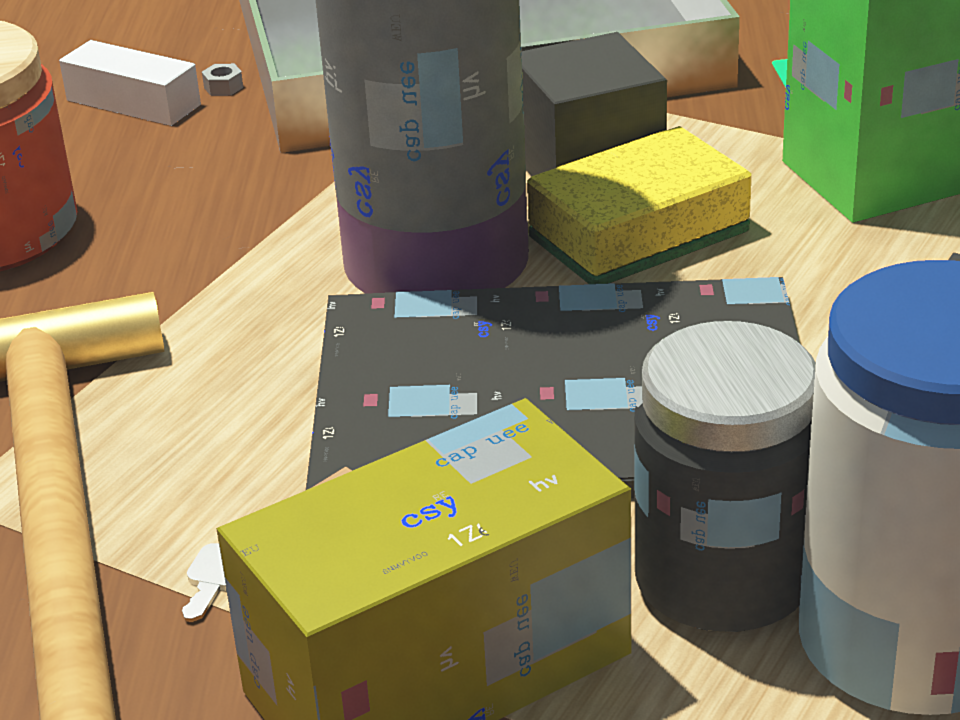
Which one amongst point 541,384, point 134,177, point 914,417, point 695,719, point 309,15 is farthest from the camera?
point 309,15

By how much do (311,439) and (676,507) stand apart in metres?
0.182

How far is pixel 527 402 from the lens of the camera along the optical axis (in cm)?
67.3

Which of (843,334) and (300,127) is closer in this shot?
(843,334)

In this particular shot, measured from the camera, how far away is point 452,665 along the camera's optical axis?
62.5cm

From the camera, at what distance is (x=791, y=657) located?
671mm

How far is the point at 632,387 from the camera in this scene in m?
0.790

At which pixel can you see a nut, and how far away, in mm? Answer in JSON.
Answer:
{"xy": [222, 79], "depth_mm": 1043}

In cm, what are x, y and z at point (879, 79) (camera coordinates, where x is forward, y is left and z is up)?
(86.7, -18.2, 12.8)

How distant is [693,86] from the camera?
3.354 ft

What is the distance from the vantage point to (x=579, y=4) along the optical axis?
43.98 inches

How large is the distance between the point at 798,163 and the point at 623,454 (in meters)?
0.252

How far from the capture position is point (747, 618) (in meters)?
0.671

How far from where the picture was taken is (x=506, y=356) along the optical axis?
2.667ft

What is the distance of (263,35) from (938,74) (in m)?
0.356

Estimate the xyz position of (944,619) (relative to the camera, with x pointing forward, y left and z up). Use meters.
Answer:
(0.613, -0.149, -0.083)

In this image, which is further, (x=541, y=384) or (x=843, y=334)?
(x=541, y=384)

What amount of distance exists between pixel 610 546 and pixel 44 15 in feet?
2.135

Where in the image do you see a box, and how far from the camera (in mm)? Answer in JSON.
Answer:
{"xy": [435, 579], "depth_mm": 601}
